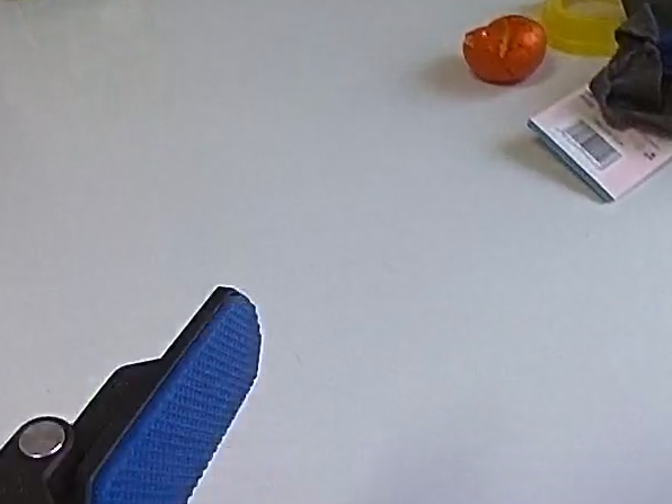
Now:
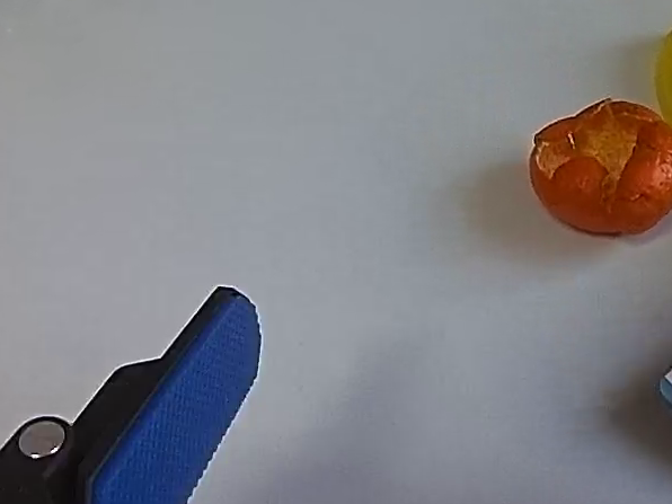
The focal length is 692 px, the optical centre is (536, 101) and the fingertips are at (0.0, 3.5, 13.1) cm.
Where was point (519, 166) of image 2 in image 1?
[455, 59]
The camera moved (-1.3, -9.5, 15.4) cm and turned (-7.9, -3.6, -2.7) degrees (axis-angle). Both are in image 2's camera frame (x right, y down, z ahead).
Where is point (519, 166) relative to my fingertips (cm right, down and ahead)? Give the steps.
Same point in image 1: (455, 59)
Lens distortion: small
With the camera's turn undone = (455, 59) rotated by (7.9, 3.6, 2.7) degrees = (502, -41)
Shift in y = -41 - 166 = -207 px
Pixels from centre = -41 - 101 = -142 px
Depth = (focal length * move down - pixels from centre * move ahead) / shift = (692 * (-9.5) - (-142) * 15.4) / (-207) = (-6574 - (-2186.8)) / (-207) = -4387.2 / (-207) = 21.2 cm
Right of the camera = (x - centre x) * depth / focal length = (519 - 536) * 21.2 / 692 = -0.5 cm
Down from the camera = (y - centre y) * depth / focal length = (166 - 101) * 21.2 / 692 = 2.0 cm
Offset = (right, down, depth) - fingertips = (-0.5, 2.0, 21.2) - (0.0, 3.5, 13.1) = (-0.5, -1.5, 8.1) cm
Between the fingers? no
